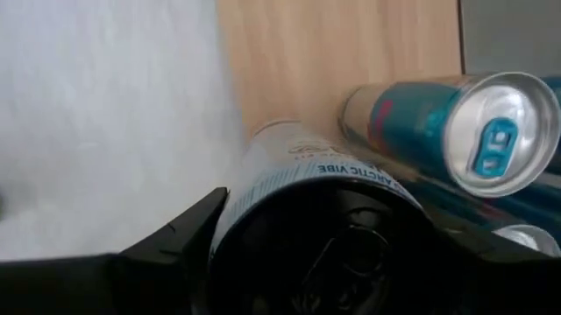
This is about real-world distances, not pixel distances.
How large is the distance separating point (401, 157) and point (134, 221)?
26.0 cm

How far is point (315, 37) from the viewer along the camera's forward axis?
22.7cm

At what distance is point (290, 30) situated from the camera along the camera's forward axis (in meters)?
0.224

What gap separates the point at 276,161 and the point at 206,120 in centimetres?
20.2

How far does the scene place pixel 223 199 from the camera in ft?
0.305

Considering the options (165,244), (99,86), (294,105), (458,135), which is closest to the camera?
(165,244)

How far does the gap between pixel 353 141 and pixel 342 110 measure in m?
0.029

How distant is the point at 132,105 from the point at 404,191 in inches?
10.39

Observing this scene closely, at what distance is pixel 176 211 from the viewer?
291 mm

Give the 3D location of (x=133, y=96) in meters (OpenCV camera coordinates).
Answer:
(-0.137, -0.057, 0.266)

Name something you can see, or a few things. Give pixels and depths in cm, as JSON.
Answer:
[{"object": "white Arctic Vibe can", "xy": [306, 175], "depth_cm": 7.3}]

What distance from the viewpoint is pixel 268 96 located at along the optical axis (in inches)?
9.14

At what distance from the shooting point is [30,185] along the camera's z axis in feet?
0.886

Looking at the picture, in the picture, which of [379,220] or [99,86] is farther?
[99,86]

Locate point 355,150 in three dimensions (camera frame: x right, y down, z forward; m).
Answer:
(0.066, -0.006, 0.246)

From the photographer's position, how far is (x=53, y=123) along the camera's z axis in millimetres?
262

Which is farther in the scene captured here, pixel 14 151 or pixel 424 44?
pixel 14 151

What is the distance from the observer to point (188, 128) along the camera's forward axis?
277 mm
